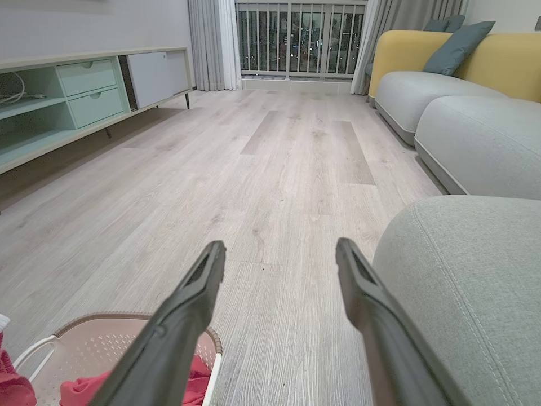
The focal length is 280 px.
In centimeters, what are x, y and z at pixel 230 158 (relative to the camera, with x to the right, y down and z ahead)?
(-23.0, -25.5, 165.0)

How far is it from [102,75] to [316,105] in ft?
6.856

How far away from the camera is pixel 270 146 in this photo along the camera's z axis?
1840 mm

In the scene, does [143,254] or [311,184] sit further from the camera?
[311,184]

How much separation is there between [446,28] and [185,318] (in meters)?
3.971

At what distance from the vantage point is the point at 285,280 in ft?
2.647

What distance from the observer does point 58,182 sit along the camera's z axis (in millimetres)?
1387

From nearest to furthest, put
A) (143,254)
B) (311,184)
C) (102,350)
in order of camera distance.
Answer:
(102,350), (143,254), (311,184)

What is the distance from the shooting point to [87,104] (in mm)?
1499

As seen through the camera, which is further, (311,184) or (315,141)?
(315,141)

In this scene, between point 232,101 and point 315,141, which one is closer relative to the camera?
point 315,141

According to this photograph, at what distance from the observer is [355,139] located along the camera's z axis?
6.484 ft

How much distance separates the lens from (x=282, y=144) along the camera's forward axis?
6.254ft

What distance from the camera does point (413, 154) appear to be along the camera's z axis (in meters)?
1.712

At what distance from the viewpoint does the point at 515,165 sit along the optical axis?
78.0cm

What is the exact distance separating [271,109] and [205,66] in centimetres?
152.0

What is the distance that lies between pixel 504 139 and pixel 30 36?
2174 millimetres

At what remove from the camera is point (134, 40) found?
7.705ft

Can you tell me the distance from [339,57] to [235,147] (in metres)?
2.975

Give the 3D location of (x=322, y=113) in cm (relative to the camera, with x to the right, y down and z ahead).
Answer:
(50.8, -87.8, 274.7)

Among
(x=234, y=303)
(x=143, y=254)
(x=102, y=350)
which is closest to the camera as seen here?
(x=102, y=350)

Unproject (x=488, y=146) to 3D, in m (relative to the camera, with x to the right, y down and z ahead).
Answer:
(0.739, -0.190, 0.921)

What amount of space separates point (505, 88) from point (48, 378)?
244.4 cm
